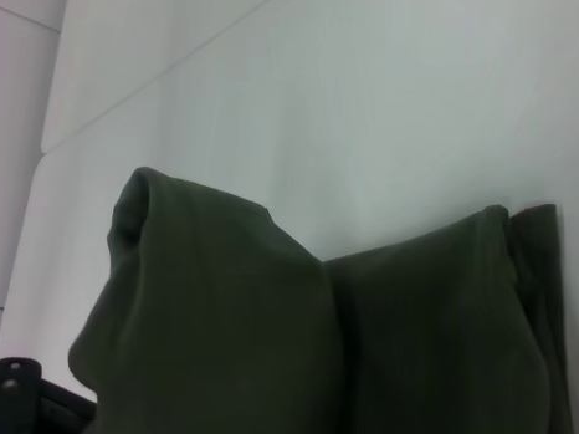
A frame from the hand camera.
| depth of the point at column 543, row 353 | 32 cm |
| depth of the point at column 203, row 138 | 65 cm |
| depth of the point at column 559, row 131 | 35 cm |
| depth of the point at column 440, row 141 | 42 cm |
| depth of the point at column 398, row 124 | 45 cm |
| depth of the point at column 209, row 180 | 62 cm |
